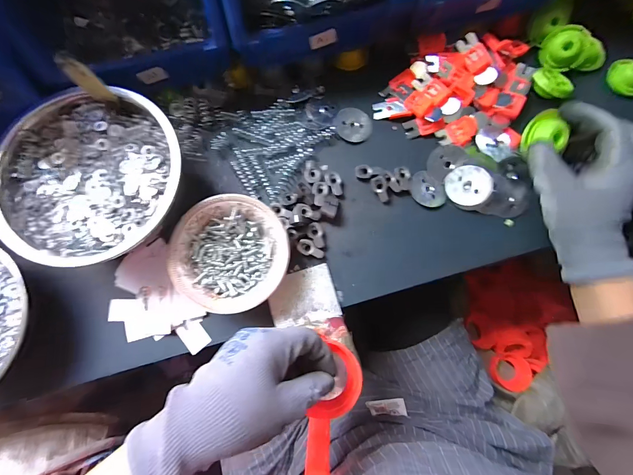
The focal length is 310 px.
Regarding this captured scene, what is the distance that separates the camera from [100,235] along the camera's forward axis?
297mm

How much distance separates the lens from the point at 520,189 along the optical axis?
0.370m

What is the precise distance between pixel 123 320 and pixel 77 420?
25.4cm

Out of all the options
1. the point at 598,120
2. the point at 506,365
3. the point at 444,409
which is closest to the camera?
the point at 598,120

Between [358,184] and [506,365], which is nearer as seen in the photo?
[358,184]

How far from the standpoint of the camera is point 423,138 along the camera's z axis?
1.274ft

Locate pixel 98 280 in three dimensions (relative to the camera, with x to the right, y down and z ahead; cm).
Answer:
(-25.0, 4.9, 34.0)

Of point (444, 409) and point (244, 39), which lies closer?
point (244, 39)

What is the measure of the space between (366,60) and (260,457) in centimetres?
55.2

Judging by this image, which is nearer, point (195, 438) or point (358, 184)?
point (195, 438)

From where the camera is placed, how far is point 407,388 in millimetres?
463

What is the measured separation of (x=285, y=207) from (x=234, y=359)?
19.8 cm

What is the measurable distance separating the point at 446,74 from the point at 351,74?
11.6cm

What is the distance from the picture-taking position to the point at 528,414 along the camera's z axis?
568mm

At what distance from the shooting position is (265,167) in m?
0.375

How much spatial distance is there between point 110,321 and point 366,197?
330mm

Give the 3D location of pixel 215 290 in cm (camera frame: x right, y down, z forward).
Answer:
(-10.7, 5.6, 31.9)

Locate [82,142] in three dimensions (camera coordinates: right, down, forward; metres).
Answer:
(-0.247, -0.101, 0.316)

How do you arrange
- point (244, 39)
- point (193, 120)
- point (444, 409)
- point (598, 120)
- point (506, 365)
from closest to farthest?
point (598, 120)
point (244, 39)
point (193, 120)
point (444, 409)
point (506, 365)

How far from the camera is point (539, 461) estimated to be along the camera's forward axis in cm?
43.3

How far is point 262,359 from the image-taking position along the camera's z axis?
8.10 inches

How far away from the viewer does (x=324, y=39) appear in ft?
1.156

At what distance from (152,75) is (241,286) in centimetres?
25.8
